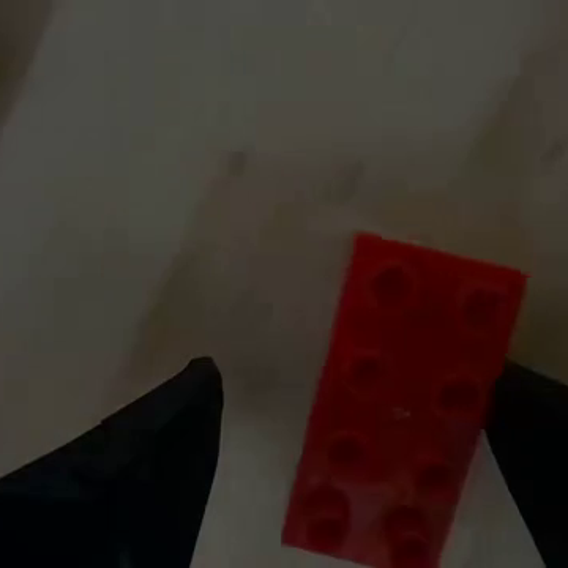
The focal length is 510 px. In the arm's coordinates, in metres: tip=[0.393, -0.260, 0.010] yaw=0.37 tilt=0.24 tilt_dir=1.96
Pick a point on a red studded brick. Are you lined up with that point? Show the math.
Red studded brick: pixel (409, 393)
Spot straight below the gripper: (356, 377)
Offset right in the image ~ 0.008 m
Offset up in the image ~ 0.002 m
Image right, in the arm's axes = (cos(yaw), sin(yaw)) = (cos(0.37), sin(0.37)) = (0.932, 0.362)
Image up, in the arm's axes = (-sin(yaw), cos(yaw)) = (-0.362, 0.932)
Move = offset right * image right + offset up * image up = 0.008 * (0.932, 0.362) + 0.002 * (-0.362, 0.932) = (0.007, 0.005) m
New position = tip + move = (0.393, -0.260) + (0.007, 0.005) = (0.400, -0.255) m
Distance to move = sqrt(0.007**2 + 0.005**2) = 0.009 m
Lined up (within 0.02 m)? 0.009 < 0.02, so yes
